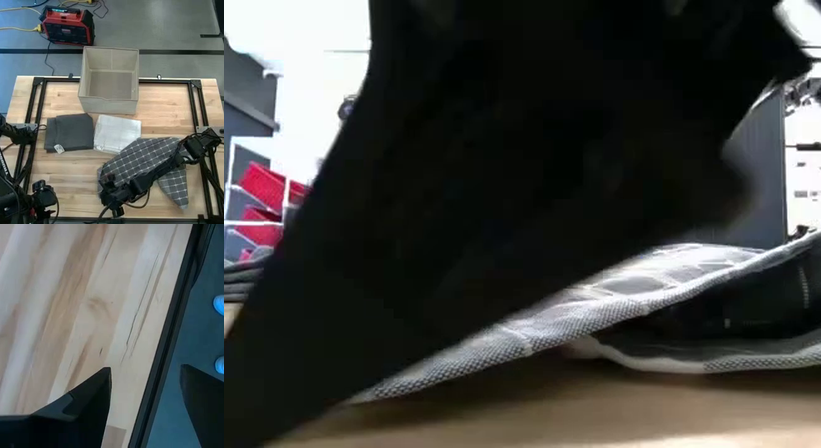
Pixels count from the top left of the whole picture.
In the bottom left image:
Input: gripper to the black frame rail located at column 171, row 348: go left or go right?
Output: right
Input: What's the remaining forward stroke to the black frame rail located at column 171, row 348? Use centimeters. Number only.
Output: 12.6
